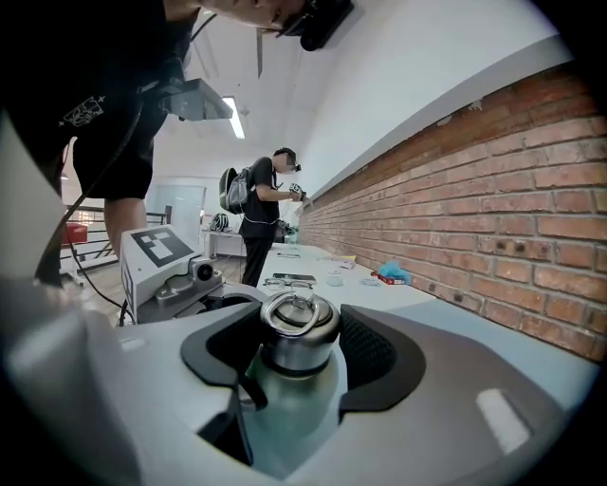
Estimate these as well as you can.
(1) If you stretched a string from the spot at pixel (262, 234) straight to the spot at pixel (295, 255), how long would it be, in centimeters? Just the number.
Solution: 31.5
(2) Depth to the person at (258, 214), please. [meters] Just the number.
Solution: 0.996
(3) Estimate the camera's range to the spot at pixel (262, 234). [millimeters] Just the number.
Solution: 1011
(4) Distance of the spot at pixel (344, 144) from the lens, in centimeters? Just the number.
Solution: 88.7
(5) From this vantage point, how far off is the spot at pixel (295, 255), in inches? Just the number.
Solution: 34.2
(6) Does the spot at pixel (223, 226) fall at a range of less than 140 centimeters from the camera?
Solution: no
